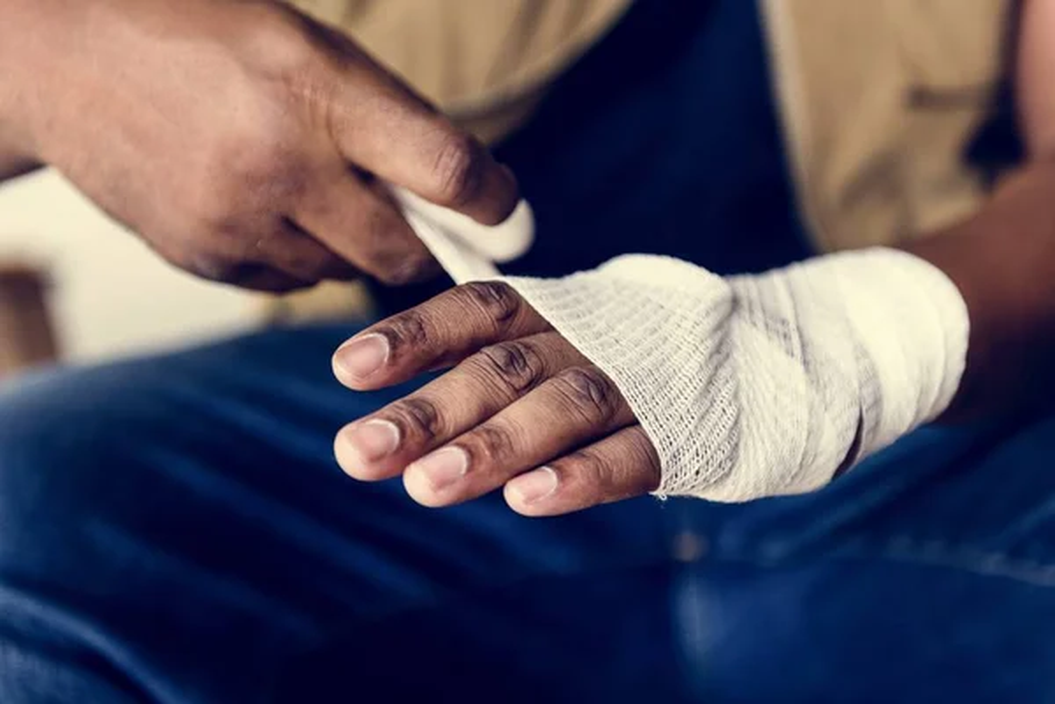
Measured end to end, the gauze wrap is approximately 5.7 in.
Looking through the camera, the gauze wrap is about 19.6 in away.
